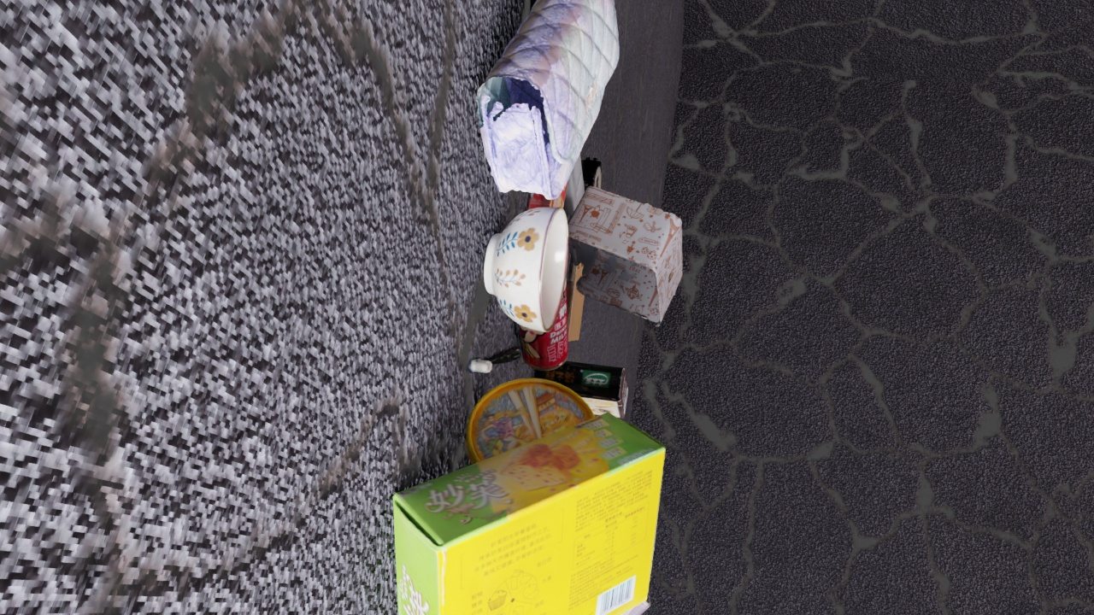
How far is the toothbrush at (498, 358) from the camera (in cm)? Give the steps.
Edge pixels: (468, 370), (521, 353)
Physical size parallel to the image plane ≈ 5.5 cm
Size in pixels = sqrt((521 - 468)^2 + (370 - 353)^2) = 56 px
Focal length ≈ 780 px
Distance = focal length * physical size / size in pixels = 780 * 5.5 / 56 = 76.6 cm
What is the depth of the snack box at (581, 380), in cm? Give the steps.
Edge pixels: (533, 375), (627, 387)
Physical size parallel to the image plane ≈ 12.0 cm
Size in pixels = sqrt((627 - 533)^2 + (387 - 375)^2) = 95 px
Distance = focal length * physical size / size in pixels = 780 * 12.0 / 95 = 98.5 cm
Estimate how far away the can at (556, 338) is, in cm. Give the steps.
Edge pixels: (566, 282), (535, 369)
Physical size parallel to the image plane ≈ 9.9 cm
Size in pixels = sqrt((566 - 535)^2 + (369 - 282)^2) = 92 px
Distance = focal length * physical size / size in pixels = 780 * 9.9 / 92 = 83.9 cm
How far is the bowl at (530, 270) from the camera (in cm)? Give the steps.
Edge pixels: (538, 207), (527, 330)
Physical size parallel to the image plane ≈ 11.3 cm
Size in pixels = sqrt((538 - 527)^2 + (330 - 207)^2) = 123 px
Distance = focal length * physical size / size in pixels = 780 * 11.3 / 123 = 71.7 cm
